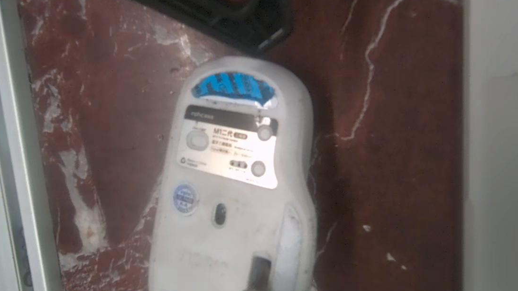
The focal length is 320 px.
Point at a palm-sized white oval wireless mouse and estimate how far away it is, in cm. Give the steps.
Location: (235, 217)
Opposite edges: (159, 199), (315, 215)
Size in the image = √((315 - 159)² + (215 - 199)²) = 157 px
Actual size ≈ 6.0 cm
Depth = focal length · actual size / size in the image = 320 · 6.0 / 157 = 12.2 cm
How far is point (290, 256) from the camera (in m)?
0.110
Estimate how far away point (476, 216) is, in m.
0.121
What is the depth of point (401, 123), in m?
0.130
